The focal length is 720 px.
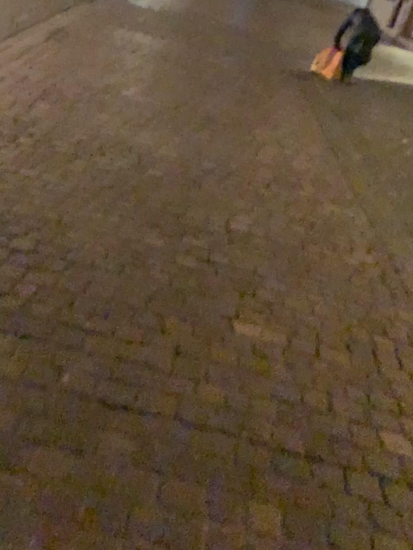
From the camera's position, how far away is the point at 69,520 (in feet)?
5.40

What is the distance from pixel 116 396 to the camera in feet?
6.83

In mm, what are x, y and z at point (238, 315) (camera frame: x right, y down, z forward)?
(119, 148, 2727)

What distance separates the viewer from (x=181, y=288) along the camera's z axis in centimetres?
278

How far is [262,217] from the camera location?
374 cm

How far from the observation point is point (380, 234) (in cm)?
412

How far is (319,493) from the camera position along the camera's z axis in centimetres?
198

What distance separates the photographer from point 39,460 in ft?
5.84

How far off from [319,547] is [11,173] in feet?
7.39

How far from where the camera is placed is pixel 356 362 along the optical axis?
2.71 meters

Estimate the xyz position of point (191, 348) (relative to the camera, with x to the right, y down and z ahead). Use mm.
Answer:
(-51, 241, 2414)

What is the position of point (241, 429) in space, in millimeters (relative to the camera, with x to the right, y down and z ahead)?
(100, 438, 2113)

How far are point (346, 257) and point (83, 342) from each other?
176 centimetres

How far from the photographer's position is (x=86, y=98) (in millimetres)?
4862

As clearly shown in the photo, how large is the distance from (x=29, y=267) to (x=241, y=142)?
2.58m

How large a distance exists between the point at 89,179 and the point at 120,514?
212cm
